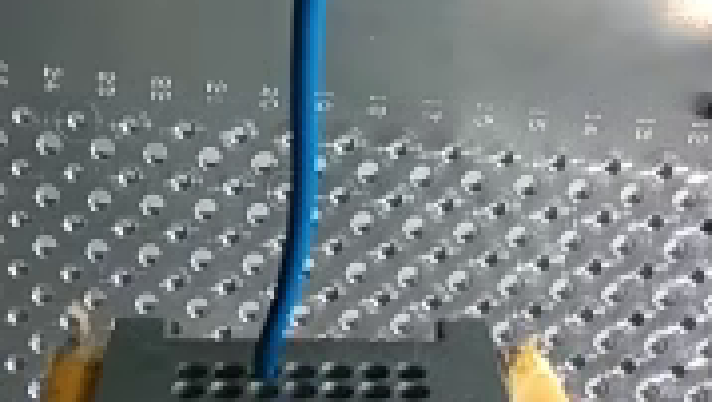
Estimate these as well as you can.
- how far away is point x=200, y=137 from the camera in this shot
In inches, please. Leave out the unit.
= 17.4
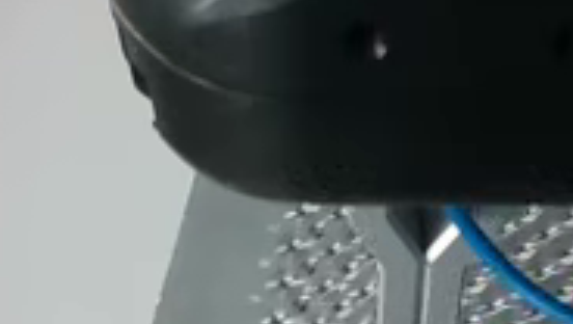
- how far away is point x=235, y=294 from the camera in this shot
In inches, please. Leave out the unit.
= 17.9
